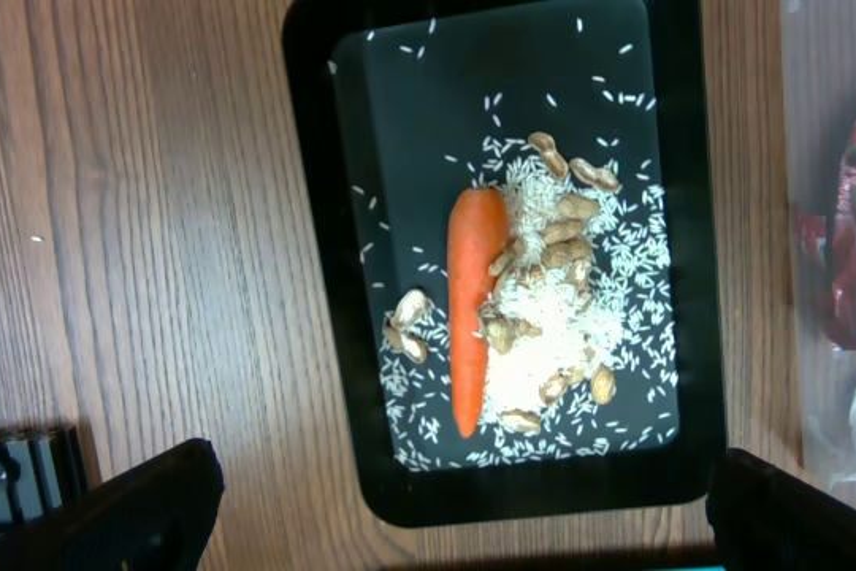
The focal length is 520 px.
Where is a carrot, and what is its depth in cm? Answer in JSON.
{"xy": [481, 224], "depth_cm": 25.5}
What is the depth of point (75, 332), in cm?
30.6
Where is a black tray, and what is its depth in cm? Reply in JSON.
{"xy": [657, 476], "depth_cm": 29.5}
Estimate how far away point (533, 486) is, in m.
0.30
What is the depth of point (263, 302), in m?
0.30
